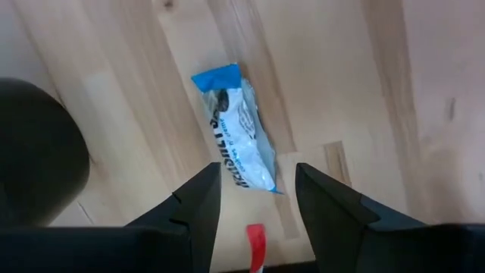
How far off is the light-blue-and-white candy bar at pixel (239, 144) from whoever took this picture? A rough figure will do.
I'd estimate 15 centimetres.
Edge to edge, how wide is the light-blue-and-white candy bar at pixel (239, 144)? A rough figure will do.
roughly 3 centimetres
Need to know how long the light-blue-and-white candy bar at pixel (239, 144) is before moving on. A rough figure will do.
I make the light-blue-and-white candy bar at pixel (239, 144) about 8 centimetres.
